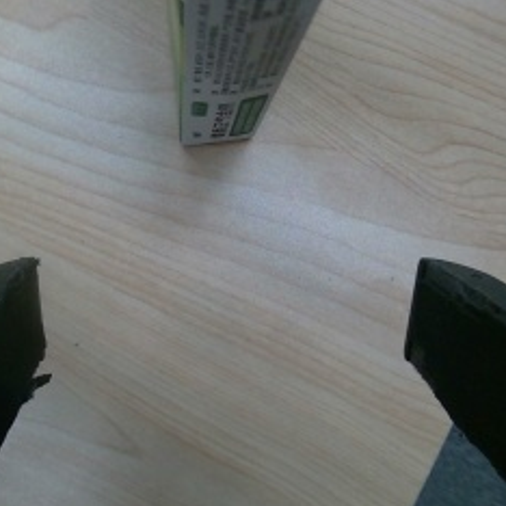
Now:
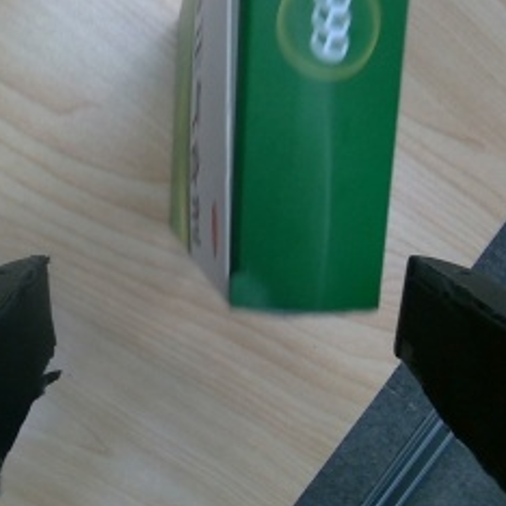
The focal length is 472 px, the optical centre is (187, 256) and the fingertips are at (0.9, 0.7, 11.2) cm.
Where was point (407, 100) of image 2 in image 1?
out of view
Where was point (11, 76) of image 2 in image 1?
out of view
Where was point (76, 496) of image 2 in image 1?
out of view
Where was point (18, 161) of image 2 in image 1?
out of view
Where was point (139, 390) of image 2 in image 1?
[171, 359]
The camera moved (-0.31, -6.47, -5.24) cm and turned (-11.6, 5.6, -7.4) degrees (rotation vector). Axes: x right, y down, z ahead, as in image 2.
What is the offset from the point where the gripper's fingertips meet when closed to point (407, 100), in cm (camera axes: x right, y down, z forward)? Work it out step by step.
Match in image 1: out of view, so can't triangulate
Estimated depth ≈ 22.2 cm
Right of the camera ≈ 10.5 cm
Down from the camera ≈ -7.4 cm
Offset = (right, down, depth) - fingertips = (10.5, -7.4, 22.2) - (0.9, 0.7, 11.2) = (9.6, -8.1, 11.0) cm
Between the fingers? no
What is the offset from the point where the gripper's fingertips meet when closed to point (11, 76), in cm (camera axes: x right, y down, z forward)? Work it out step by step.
Match in image 1: out of view, so can't triangulate
Estimated depth ≈ 19.7 cm
Right of the camera = (x - centre x) × depth / focal length = (11 - 187) × 19.7 / 472 = -7.3 cm
Down from the camera = (y - centre y) × depth / focal length = (76 - 256) × 19.7 / 472 = -7.5 cm
Offset = (right, down, depth) - fingertips = (-7.3, -7.5, 19.7) - (0.9, 0.7, 11.2) = (-8.2, -8.2, 8.5) cm
Between the fingers? no
